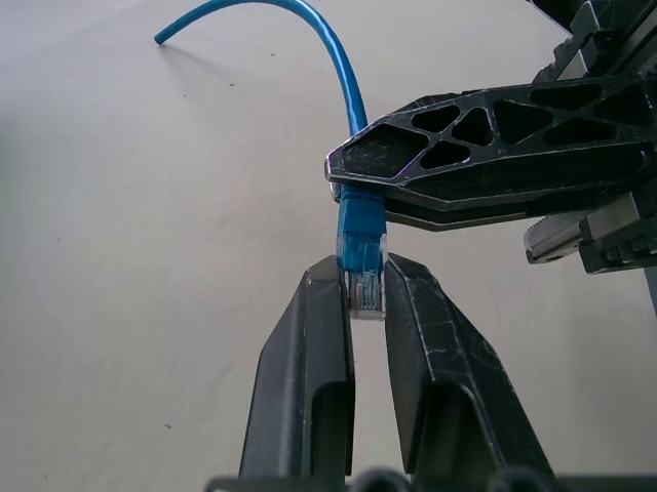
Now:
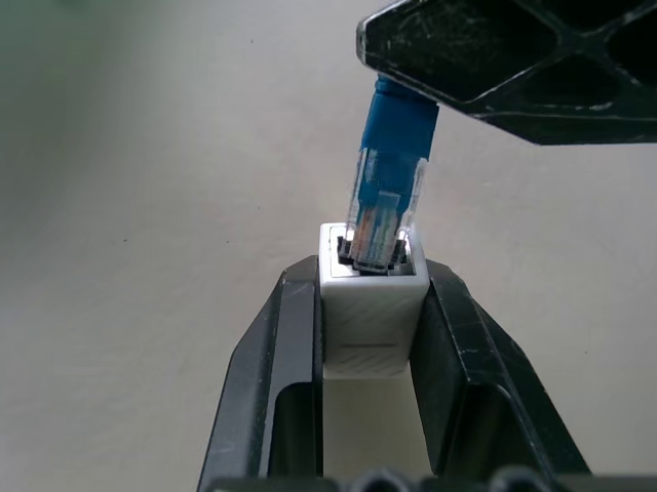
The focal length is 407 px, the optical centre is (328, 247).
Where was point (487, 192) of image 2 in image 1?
hidden
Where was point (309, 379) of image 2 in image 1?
on the gripper
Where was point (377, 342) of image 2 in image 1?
out of view
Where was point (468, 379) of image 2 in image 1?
on the gripper
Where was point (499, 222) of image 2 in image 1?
hidden
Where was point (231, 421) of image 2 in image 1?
on the gripper
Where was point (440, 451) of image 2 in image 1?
on the gripper
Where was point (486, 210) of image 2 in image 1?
hidden
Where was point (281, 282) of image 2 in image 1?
on the gripper
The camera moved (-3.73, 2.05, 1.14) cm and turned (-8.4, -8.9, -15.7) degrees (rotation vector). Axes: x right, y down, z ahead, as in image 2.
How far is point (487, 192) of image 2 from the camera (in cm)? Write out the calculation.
Match in image 1: hidden, so can't triangulate
Depth ≈ 14.1 cm
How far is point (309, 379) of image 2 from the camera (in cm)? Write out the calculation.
Match in image 1: it moves with the camera, so can't triangulate
Depth ≈ 6.1 cm
